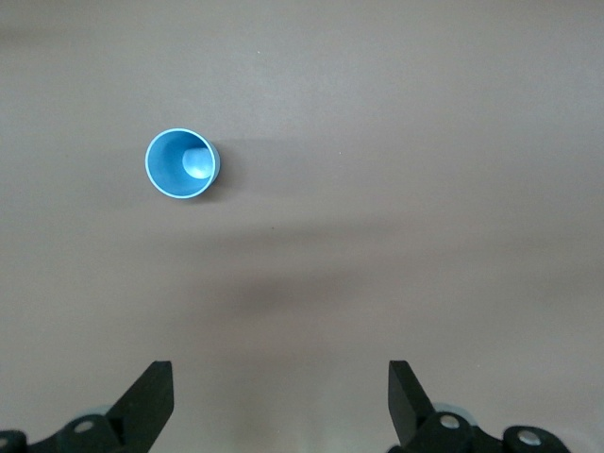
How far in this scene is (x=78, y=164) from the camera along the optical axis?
1.662 feet

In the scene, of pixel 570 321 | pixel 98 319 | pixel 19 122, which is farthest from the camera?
pixel 570 321

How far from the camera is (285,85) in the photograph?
50.4cm

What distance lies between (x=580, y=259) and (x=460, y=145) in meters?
0.29

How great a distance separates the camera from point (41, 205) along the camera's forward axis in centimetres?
51.4

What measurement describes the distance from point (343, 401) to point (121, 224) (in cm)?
45.7

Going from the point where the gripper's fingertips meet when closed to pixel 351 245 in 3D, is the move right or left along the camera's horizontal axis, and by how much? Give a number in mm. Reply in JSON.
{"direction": "right", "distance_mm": 82}

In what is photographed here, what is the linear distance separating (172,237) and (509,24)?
0.57 metres

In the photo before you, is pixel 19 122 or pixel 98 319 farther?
pixel 98 319

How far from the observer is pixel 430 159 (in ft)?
1.78

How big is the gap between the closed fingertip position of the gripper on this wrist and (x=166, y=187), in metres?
0.34

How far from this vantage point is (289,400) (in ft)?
2.01

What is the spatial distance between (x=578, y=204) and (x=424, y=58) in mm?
338

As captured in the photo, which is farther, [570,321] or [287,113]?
[570,321]

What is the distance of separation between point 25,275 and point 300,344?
426 mm

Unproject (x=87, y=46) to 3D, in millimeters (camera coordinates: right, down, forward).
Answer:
(-285, -241, 475)

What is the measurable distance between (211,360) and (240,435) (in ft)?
0.50

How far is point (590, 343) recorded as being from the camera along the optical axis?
63.3 cm

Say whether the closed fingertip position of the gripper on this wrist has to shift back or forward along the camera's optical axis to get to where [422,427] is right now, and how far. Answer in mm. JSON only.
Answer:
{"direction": "back", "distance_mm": 58}

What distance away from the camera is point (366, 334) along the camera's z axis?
596 mm

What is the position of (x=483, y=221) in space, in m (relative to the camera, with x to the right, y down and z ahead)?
(0.279, -0.015, 0.569)

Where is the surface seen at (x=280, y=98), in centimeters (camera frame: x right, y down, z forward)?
(-3.4, -18.4, 50.8)

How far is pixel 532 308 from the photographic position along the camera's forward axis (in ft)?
2.00

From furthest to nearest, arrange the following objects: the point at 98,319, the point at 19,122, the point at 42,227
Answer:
1. the point at 98,319
2. the point at 42,227
3. the point at 19,122

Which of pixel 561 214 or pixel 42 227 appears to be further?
pixel 561 214

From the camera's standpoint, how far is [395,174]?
543 mm

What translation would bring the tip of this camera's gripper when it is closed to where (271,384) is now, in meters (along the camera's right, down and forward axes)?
(-0.045, 0.193, 0.439)
